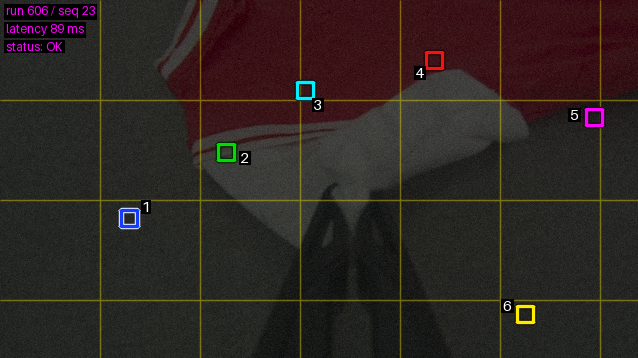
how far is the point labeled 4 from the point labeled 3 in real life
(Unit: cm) approx. 8.8 cm
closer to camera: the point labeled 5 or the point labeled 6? the point labeled 6
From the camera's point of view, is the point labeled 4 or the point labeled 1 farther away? the point labeled 4
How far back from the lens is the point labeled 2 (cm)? approx. 20.2 cm
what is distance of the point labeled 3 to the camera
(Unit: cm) approx. 23.3 cm
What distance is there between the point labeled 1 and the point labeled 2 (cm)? approx. 5.4 cm
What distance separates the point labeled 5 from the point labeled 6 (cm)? approx. 14.8 cm
